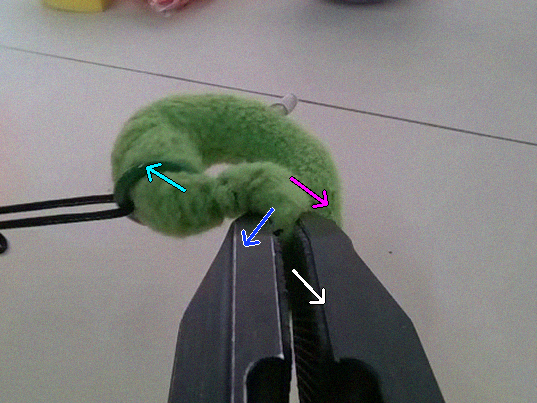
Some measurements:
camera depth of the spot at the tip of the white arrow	66 millimetres.
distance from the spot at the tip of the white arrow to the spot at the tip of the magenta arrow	42 millimetres.
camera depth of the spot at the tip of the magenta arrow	105 millimetres.
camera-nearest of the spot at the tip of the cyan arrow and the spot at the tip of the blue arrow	The spot at the tip of the blue arrow.
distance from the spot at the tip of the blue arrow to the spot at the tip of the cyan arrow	37 millimetres.
